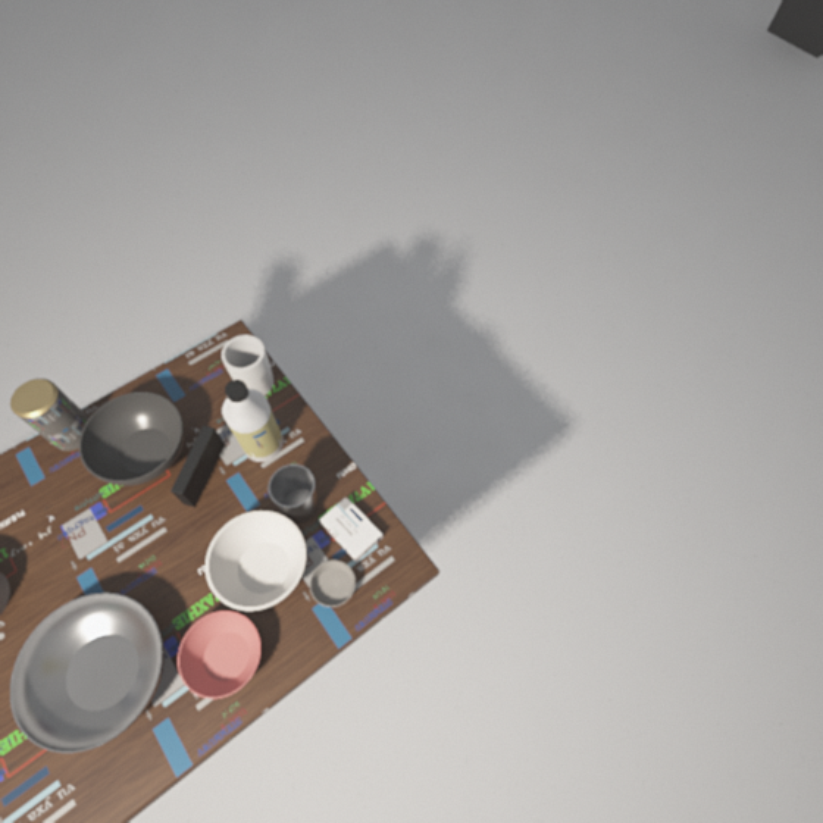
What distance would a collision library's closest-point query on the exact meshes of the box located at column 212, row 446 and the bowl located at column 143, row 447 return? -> 0.022 metres
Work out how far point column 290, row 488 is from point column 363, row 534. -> 0.136 metres
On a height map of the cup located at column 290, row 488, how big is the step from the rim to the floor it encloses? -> 0.081 metres
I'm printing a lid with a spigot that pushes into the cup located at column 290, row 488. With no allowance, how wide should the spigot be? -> 0.061 metres
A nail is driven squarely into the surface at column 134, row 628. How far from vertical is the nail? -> 26 degrees
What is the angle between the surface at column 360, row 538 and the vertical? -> 89 degrees
